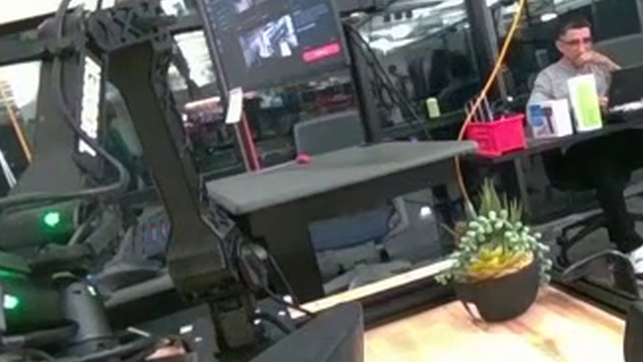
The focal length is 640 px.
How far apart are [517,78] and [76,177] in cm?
381.8

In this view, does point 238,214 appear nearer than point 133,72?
No

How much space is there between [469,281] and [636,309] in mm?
597

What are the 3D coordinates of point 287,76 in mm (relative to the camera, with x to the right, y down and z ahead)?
(-58, -203, 1297)

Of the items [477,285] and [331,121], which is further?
[331,121]

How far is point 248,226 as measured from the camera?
42.37 inches

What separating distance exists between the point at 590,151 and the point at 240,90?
202.4cm

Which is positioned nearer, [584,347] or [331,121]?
[584,347]

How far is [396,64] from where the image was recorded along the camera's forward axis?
3.976 meters

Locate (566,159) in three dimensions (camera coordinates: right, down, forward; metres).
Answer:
(1.200, -0.111, 2.998)

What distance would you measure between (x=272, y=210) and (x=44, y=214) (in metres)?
0.596

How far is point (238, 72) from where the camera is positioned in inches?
57.70

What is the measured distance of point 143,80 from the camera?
2.196ft

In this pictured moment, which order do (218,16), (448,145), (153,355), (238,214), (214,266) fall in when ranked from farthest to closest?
(218,16) → (448,145) → (238,214) → (214,266) → (153,355)

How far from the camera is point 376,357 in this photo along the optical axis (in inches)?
26.82

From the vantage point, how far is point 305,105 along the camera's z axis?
3.616 m

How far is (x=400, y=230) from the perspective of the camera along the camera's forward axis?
11.520ft

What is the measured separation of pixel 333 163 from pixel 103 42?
870 millimetres

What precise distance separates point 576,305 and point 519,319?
6.5cm

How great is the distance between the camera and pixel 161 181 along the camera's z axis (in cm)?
69.8

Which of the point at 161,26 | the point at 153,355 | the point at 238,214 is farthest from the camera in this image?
the point at 238,214

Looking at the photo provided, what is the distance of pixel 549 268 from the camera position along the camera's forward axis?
0.709 metres

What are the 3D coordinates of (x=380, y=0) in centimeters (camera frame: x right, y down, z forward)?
(37.2, -108.3, 393.0)
